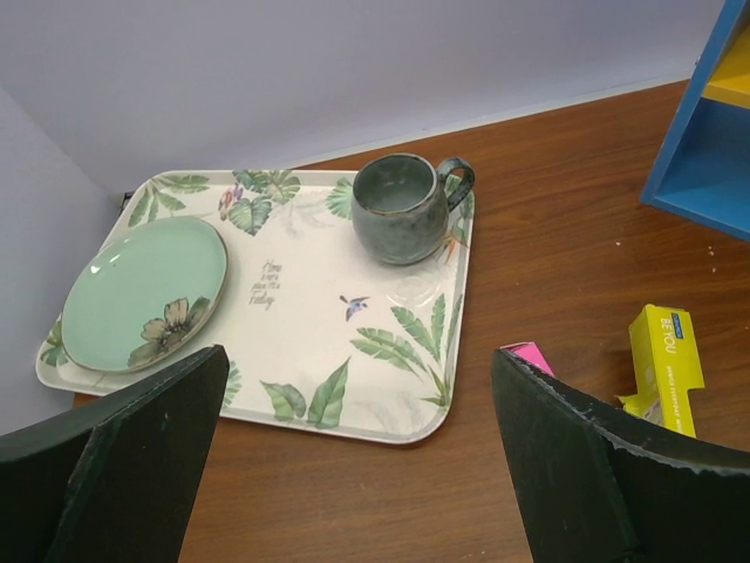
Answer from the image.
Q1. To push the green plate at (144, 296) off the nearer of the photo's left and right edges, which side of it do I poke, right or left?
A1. right

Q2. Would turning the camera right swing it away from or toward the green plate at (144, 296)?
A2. away from

